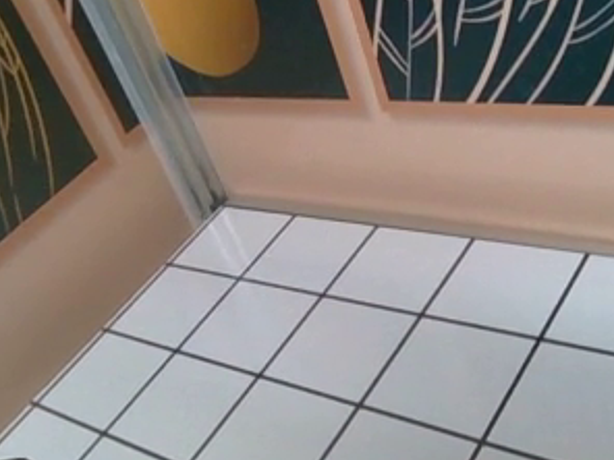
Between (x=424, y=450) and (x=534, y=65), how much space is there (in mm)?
296

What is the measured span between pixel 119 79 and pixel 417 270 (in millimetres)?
380

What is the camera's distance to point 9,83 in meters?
0.764

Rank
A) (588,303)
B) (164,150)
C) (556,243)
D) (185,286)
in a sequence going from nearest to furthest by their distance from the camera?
1. (588,303)
2. (556,243)
3. (185,286)
4. (164,150)

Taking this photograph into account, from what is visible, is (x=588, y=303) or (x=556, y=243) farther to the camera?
(x=556, y=243)

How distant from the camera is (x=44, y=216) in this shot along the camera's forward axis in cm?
80.6

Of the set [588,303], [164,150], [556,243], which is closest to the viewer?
[588,303]

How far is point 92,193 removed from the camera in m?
0.848

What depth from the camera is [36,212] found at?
31.45 inches

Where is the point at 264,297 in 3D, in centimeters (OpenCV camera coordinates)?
(-4.0, 6.3, 75.3)

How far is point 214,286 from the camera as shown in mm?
792

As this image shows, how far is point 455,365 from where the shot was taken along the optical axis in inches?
24.11

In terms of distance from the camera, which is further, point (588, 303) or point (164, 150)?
point (164, 150)

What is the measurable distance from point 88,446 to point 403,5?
0.440m

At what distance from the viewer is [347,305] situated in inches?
27.82

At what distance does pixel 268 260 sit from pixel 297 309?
0.091 m

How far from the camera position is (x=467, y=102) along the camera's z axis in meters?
0.686

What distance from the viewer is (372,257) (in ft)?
2.459

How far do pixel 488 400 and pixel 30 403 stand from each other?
42.1 centimetres

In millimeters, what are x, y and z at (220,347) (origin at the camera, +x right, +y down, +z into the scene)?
(-76, 104, 717)

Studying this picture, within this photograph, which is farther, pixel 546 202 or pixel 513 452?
pixel 546 202

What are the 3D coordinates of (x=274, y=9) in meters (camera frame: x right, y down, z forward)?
(-0.029, -0.193, 0.739)

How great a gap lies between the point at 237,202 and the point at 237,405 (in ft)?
1.074
